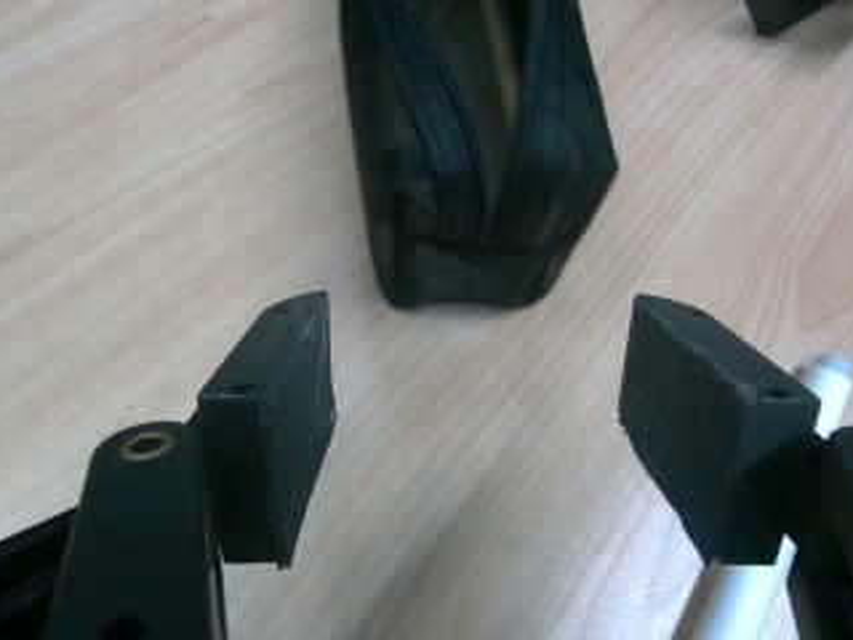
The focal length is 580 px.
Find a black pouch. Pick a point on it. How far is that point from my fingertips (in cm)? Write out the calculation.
Where the fingertips would meet: at (475, 358), depth ≈ 11.4 cm
Black pouch: at (486, 164), depth ≈ 14.4 cm
Ahead = object depth - fingertip depth = 14.4 - 11.4 = 3.0 cm
Right of the fingertips ≈ 0.5 cm
Down from the fingertips ≈ -4.6 cm
Distance = sqrt(ahead^2 + right^2 + down^2) = sqrt(3.0^2 + 0.5^2 + (-4.6)^2) = 5.5 cm
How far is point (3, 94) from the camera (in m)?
0.240
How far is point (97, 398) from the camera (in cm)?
17.1
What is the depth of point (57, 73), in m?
0.248
